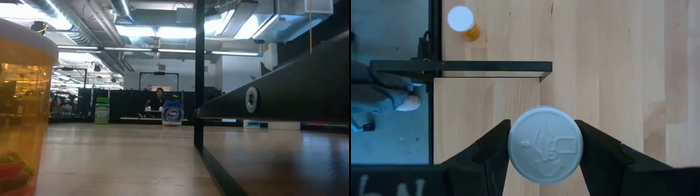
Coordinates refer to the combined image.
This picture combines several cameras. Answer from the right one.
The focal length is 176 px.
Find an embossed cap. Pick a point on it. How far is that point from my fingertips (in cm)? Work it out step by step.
Where the fingertips would meet: at (542, 127), depth ~ 10.9 cm
Embossed cap: at (545, 143), depth ~ 8.7 cm
Forward = object depth - fingertip depth = 8.7 - 10.9 = -2.2 cm
Right of the fingertips ~ 0.0 cm
Down from the fingertips ~ 0.4 cm
Straight-line distance = sqrt(forward**2 + right**2 + down**2) = sqrt((-2.2)**2 + 0.0**2 + 0.4**2) = 2.2 cm
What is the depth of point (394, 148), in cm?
113.1
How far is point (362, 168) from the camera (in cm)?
3.6
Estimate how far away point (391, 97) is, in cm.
97.6
